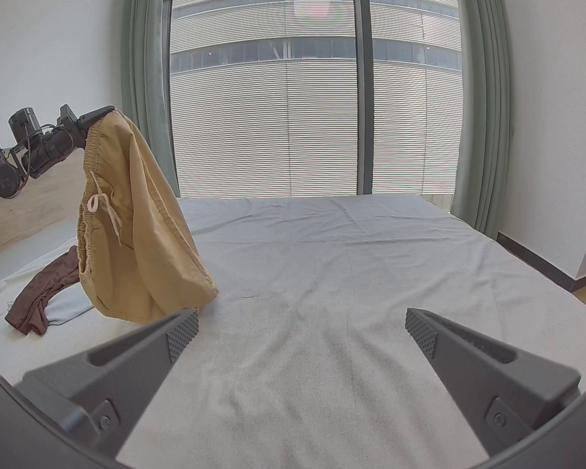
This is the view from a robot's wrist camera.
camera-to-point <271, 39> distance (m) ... 1.180
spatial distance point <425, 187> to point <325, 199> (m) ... 0.758
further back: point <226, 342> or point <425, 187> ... point <425, 187>
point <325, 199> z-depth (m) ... 1.371
